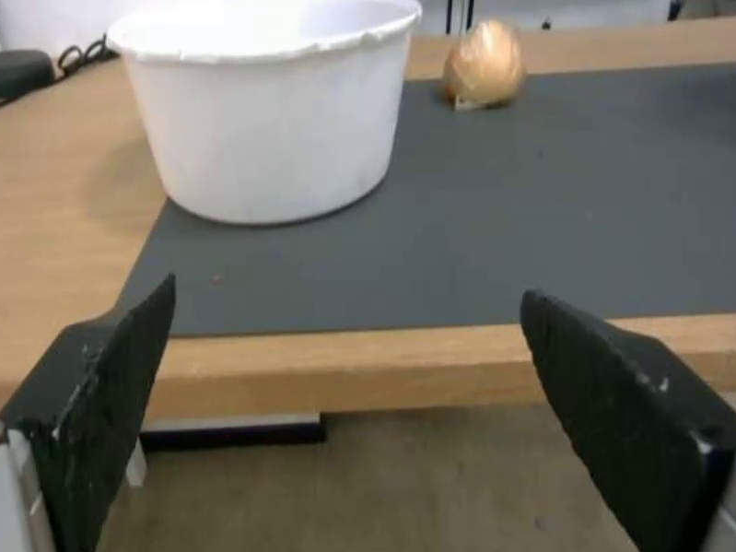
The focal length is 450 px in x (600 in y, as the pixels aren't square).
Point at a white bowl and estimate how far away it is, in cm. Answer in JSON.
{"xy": [267, 91], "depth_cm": 26.3}
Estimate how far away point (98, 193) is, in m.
0.38
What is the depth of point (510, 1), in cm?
279.6
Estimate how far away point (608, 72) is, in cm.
56.0
